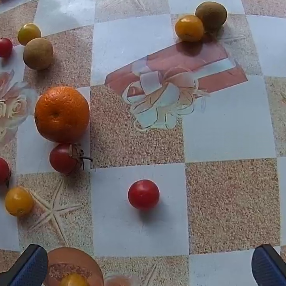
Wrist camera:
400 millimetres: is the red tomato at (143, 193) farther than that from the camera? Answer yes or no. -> no
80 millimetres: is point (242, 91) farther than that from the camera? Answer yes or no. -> yes
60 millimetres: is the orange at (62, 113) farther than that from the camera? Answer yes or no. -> yes
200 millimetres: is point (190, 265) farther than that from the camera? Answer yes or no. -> no
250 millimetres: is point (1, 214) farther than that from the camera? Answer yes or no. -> no
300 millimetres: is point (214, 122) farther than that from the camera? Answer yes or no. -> no
